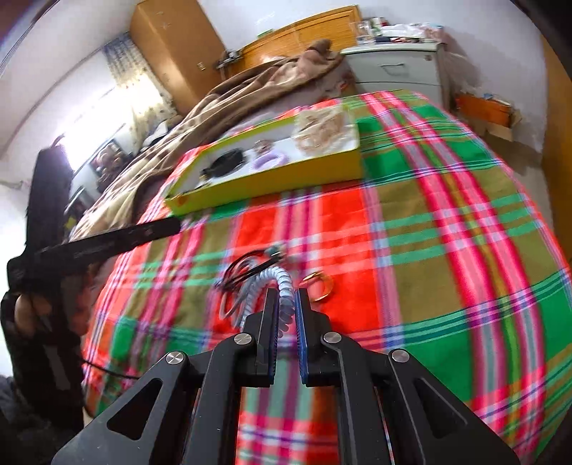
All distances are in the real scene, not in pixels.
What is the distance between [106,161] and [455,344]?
8.763 feet

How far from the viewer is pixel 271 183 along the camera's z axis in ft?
0.750

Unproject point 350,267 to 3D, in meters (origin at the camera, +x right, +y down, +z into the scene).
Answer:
(0.047, 0.019, 0.151)

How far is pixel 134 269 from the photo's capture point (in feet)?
0.885

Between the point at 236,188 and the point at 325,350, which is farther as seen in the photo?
the point at 236,188

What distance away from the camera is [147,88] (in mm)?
1730

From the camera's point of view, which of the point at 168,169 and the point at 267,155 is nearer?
the point at 267,155

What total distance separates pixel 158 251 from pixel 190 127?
1.058 m

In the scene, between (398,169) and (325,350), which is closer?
(325,350)

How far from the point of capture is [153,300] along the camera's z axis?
21.1 centimetres

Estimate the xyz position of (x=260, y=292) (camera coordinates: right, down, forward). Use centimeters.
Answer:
(-1.8, 3.8, 15.7)

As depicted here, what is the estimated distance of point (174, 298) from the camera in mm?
200

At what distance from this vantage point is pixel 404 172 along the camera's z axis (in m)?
0.184

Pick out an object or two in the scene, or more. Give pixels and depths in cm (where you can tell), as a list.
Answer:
- plaid cloth (447, 222): 13.7 cm
- white spiral hair tie (282, 286)
- small gold ring (320, 286)

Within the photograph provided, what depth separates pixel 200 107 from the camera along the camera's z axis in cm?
118.8

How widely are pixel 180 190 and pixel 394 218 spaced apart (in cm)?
31.4

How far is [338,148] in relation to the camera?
24.9 cm

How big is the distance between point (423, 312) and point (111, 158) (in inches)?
103.29
